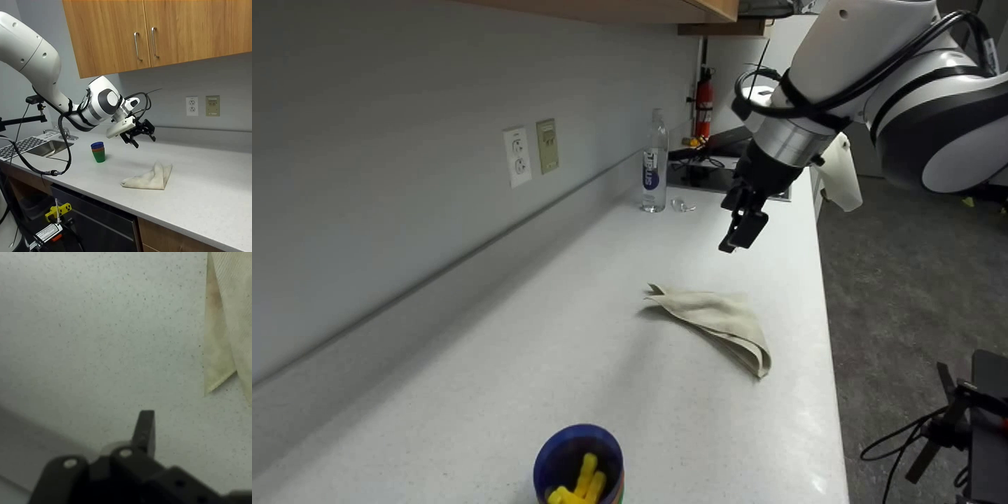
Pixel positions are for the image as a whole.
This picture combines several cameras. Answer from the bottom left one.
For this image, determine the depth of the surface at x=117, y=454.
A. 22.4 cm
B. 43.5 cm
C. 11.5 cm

C

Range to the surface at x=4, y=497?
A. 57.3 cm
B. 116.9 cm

A

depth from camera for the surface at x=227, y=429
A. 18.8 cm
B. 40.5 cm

B

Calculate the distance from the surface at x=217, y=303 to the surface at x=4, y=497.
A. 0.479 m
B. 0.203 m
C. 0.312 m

A

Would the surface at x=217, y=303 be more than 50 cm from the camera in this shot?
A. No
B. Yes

A

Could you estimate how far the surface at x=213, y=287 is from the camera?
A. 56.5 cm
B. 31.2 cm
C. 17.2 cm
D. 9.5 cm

B

